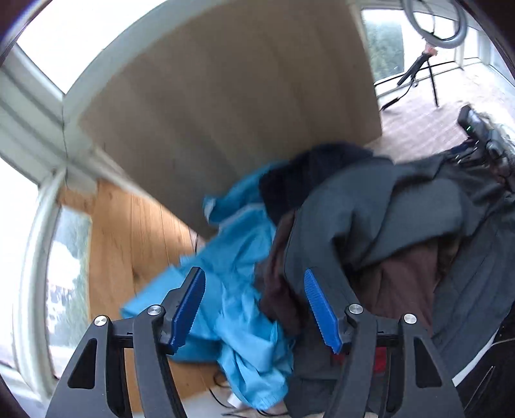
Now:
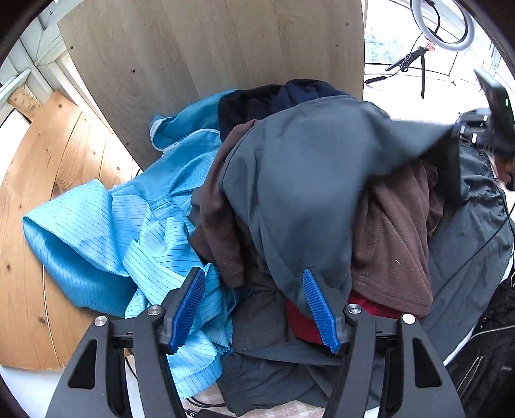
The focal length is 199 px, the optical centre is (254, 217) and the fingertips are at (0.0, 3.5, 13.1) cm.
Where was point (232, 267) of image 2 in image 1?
[291, 323]
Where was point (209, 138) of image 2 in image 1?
[257, 214]
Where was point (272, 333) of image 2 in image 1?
[321, 362]
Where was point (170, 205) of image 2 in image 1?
[239, 281]
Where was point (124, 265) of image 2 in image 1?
[215, 332]
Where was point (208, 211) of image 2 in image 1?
[272, 290]
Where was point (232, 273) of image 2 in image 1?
[291, 327]
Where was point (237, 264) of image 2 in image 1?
[295, 319]
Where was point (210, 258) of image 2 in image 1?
[275, 317]
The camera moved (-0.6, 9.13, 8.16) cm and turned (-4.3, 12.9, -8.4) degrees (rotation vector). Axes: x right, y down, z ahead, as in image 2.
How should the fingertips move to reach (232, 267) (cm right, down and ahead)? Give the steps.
Match in image 1: (291, 323)
Lens distortion: too large to triangulate
Estimated depth: about 21.4 cm
Right of the camera: about -2.5 cm
Down from the camera: about 5.6 cm
Offset = (right, down, depth) - fingertips = (-2.5, 5.6, 21.4) - (0.0, 3.5, 13.1) = (-2.5, 2.1, 8.3) cm
Between the fingers? no
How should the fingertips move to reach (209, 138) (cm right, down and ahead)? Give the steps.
Match in image 1: (257, 214)
Lens distortion: too large to triangulate
Estimated depth: about 31.1 cm
Right of the camera: about -7.7 cm
Down from the camera: about -13.3 cm
Offset = (right, down, depth) - fingertips = (-7.7, -13.3, 31.1) - (0.0, 3.5, 13.1) = (-7.7, -16.8, 18.0) cm
Between the fingers? no
